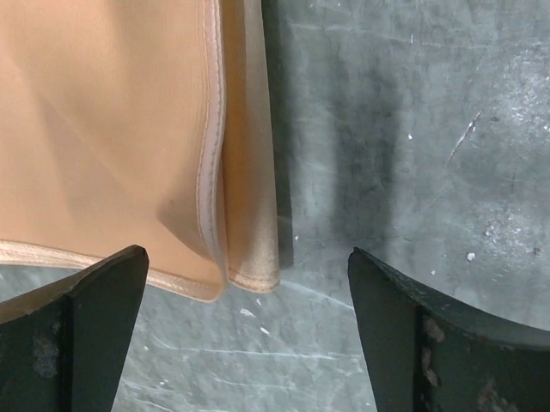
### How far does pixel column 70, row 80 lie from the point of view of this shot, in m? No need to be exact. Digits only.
0.15

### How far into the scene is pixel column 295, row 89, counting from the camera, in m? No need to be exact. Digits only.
0.14

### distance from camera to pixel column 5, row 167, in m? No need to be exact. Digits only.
0.18

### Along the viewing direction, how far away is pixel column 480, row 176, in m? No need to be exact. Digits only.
0.13

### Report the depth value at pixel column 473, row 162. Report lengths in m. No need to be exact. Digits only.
0.13

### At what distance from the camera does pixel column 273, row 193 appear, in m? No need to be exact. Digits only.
0.14

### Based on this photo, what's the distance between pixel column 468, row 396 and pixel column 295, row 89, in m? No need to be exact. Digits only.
0.11

